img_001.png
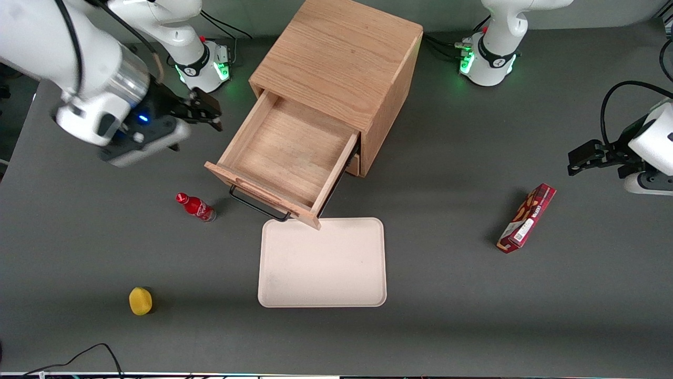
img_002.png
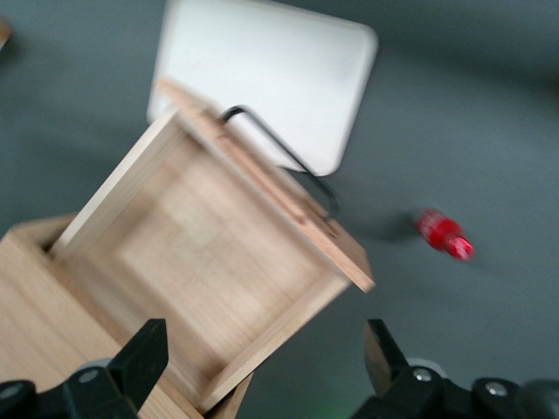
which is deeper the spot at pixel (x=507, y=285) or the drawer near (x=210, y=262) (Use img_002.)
the spot at pixel (x=507, y=285)
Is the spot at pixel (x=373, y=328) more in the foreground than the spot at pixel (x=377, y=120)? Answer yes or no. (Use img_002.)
yes
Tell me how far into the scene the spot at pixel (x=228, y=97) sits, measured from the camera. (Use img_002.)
around 634 mm
